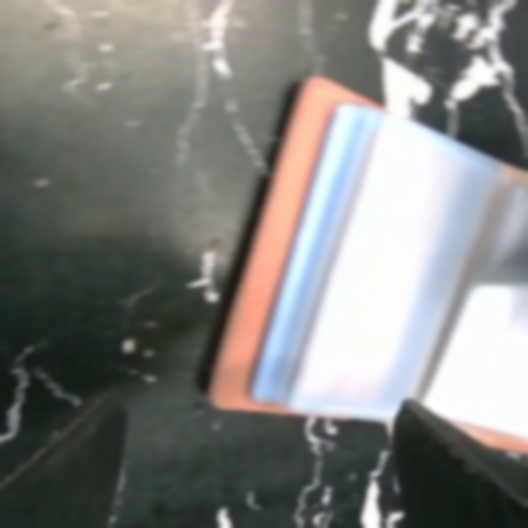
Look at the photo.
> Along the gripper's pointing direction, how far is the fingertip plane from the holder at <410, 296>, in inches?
Around 2.3 in forward.
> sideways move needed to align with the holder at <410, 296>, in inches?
My estimate is 2.0 in to the right.
